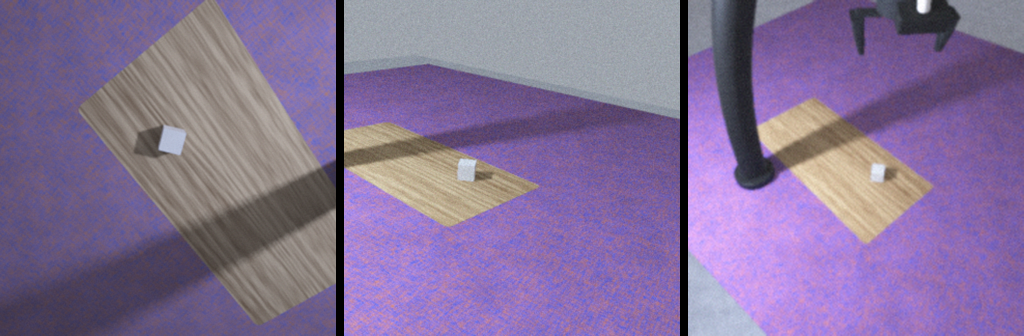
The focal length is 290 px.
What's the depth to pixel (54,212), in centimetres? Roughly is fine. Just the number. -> 42
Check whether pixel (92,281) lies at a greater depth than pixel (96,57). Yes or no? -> Yes.
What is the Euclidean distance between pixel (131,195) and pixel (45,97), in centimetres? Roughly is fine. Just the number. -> 18
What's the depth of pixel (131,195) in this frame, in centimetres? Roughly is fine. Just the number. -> 41
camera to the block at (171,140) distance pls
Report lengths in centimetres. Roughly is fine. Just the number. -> 36
